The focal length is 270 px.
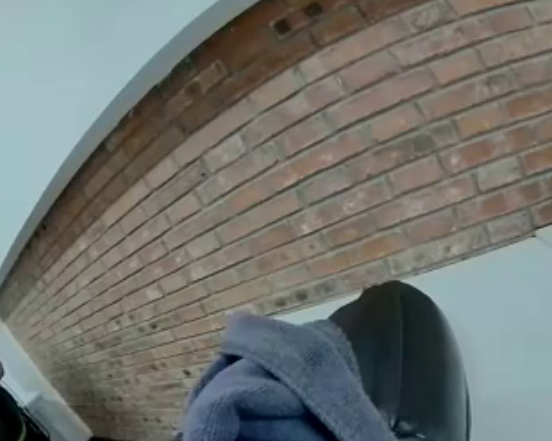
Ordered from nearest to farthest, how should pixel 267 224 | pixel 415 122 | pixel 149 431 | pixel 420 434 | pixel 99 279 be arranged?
1. pixel 420 434
2. pixel 415 122
3. pixel 267 224
4. pixel 99 279
5. pixel 149 431

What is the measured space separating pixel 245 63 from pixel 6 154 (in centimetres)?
80.9

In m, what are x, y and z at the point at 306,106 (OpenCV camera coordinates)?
(0.072, -0.253, 0.624)

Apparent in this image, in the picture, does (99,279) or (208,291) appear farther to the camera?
(99,279)

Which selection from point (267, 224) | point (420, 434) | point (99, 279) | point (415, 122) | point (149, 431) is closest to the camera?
point (420, 434)

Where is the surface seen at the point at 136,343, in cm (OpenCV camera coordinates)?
(-56.7, 49.3, 92.2)

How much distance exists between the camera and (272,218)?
0.69m

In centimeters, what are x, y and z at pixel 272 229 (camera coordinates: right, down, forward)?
(-0.8, 2.2, 70.0)

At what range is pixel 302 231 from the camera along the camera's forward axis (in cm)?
68.6

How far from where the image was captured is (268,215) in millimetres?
694

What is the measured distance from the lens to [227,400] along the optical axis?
0.261 feet

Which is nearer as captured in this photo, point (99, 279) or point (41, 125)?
point (41, 125)

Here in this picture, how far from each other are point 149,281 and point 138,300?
11.7 cm

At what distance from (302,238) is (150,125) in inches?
19.81

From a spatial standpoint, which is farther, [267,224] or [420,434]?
[267,224]

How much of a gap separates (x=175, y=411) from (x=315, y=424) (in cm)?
130.3

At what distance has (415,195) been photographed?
2.021 feet

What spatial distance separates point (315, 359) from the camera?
100 mm

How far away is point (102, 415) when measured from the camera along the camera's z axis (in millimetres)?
1209

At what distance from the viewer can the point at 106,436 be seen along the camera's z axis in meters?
1.31

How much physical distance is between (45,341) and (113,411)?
2.085 feet

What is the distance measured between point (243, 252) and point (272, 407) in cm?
65.4

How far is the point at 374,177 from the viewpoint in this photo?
628 mm
